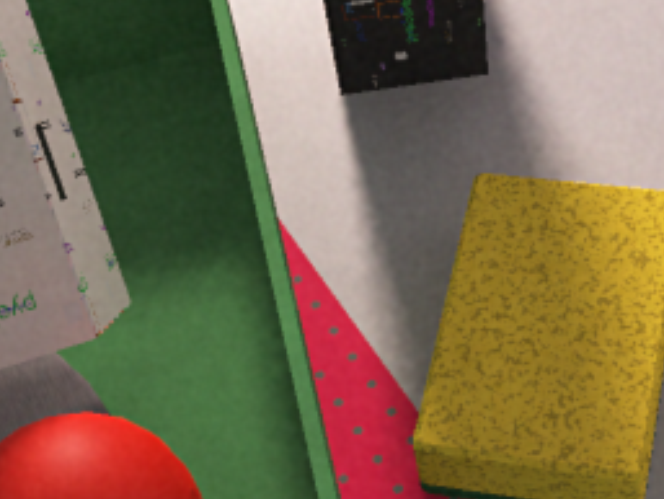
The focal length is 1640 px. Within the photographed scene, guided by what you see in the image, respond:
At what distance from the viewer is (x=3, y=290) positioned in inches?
19.82

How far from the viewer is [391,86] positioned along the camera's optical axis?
66.0 centimetres

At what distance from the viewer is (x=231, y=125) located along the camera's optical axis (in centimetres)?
65.7

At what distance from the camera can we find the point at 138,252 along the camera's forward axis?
2.054 ft

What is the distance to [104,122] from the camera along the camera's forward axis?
0.667 m

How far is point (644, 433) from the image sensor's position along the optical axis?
51.9 centimetres

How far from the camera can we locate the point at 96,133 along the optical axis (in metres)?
0.664

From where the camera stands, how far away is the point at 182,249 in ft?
2.047

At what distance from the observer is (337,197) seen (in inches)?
24.91

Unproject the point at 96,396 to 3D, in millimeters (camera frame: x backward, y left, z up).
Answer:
(-569, 82, -51)
